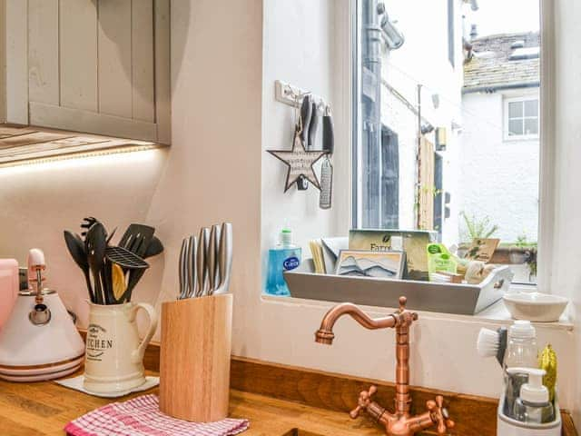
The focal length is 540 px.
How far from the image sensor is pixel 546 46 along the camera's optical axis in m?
1.23

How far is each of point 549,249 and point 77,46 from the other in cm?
113

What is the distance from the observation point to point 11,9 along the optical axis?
103 cm

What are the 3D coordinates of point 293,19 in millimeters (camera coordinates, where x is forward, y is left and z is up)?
(1388, -8, 511)

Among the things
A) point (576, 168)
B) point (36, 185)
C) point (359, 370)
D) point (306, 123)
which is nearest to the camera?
point (576, 168)

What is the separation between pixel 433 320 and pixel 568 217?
32 cm

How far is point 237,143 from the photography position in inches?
51.3

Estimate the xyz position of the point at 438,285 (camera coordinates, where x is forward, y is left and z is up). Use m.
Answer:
(1.08, -0.29, -0.14)

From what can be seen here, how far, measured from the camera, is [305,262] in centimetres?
135

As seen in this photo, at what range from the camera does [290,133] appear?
1.38m

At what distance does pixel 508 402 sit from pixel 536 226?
23.4 inches

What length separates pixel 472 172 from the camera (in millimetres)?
1405

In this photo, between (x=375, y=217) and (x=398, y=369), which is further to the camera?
(x=375, y=217)

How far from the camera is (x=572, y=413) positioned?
0.95 meters

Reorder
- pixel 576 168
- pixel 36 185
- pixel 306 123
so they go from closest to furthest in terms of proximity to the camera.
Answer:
pixel 576 168 → pixel 306 123 → pixel 36 185

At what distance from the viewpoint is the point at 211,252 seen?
1.12m

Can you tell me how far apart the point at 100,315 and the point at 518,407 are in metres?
0.89

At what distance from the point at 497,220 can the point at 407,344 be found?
501 mm

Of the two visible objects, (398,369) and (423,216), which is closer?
(398,369)

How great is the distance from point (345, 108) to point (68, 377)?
3.44ft

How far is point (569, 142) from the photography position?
1007 mm

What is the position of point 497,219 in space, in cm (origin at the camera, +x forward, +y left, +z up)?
(136, -52, 0)
